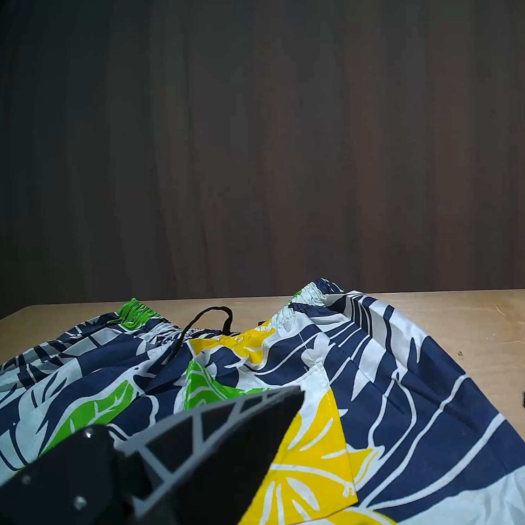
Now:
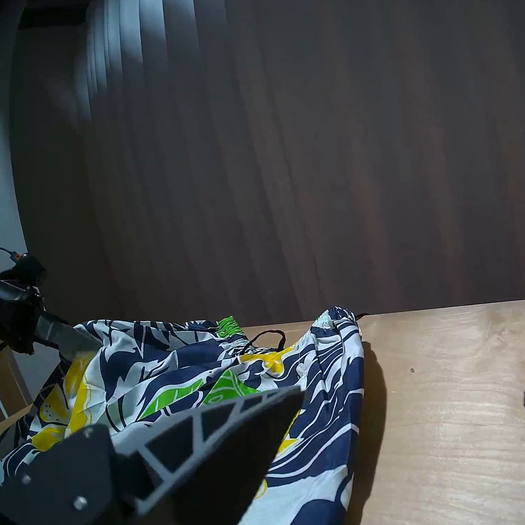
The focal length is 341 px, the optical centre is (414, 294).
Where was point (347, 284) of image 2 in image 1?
[243, 262]
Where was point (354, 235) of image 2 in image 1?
[258, 206]
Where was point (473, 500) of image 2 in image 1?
out of view
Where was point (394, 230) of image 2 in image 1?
[309, 206]
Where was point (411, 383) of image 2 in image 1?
[469, 361]
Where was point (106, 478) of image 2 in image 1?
on the gripper
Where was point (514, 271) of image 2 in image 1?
[433, 262]
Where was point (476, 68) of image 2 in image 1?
[424, 54]
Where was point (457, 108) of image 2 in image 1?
[398, 90]
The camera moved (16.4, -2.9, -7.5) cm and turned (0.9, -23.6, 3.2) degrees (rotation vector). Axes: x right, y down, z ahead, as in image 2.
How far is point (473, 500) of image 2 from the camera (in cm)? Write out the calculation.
Same point in image 1: out of view, so can't triangulate
Depth by eye: about 17.9 cm
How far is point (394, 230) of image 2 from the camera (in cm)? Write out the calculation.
Same point in image 1: (309, 206)
Lens distortion: small
Without the rotation = (309, 206) rotated by (-0.9, 23.6, -3.2) degrees = (448, 217)
Parallax in x = 448 - 394 = 54 px
Pixels from centre = 448 - 414 = 34 px
Depth = (focal length * move right - pixels from centre * move ahead) / parallax = (341 * 16.4 - 34 * (-7.5)) / 54 = (5592.4 - (-255)) / 54 = 5847.4 / 54 = 108.3 cm
